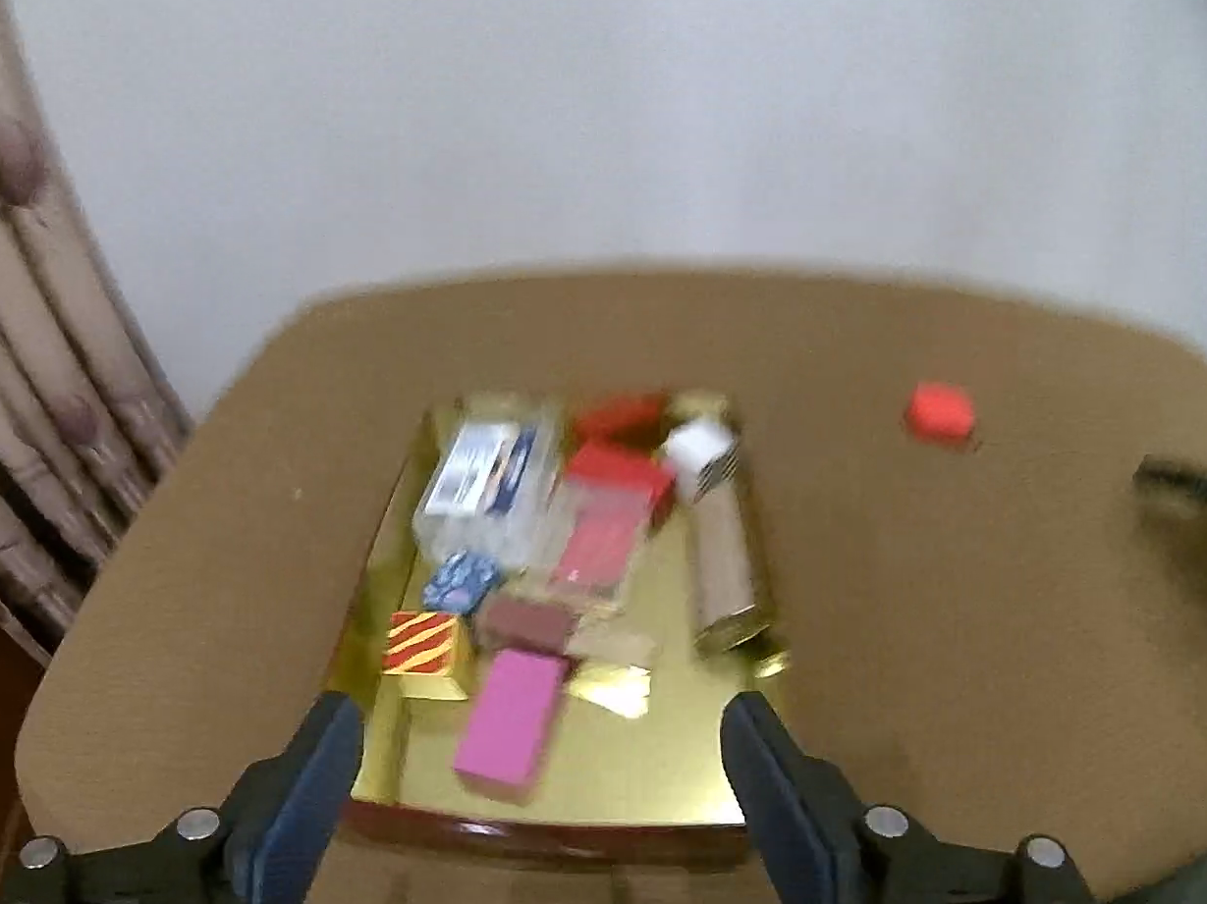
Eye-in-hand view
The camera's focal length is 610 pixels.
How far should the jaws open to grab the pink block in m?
about 0.031 meters

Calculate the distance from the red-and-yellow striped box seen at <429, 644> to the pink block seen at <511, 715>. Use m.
about 0.044 meters

